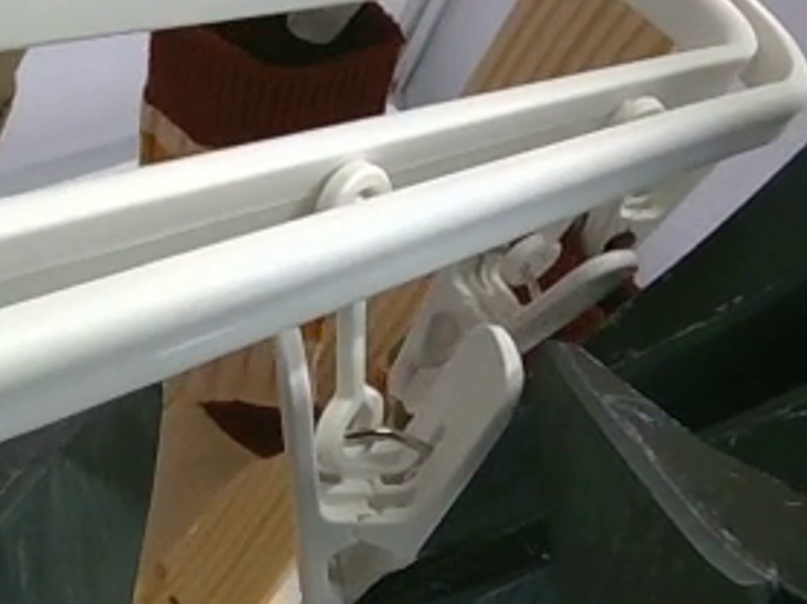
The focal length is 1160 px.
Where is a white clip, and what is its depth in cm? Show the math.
Position in the image: (378, 489)
Edges: (293, 474), (486, 452)
Size in pixels = √((486 - 293)² + (474 - 452)²) = 194 px
True size ≈ 2.6 cm
Distance from the camera = focal length · true size / size in pixels = 1160 · 2.6 / 194 = 15.5 cm
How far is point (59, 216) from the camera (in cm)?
10.1
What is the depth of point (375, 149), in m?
0.13
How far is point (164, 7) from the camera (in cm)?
12.2
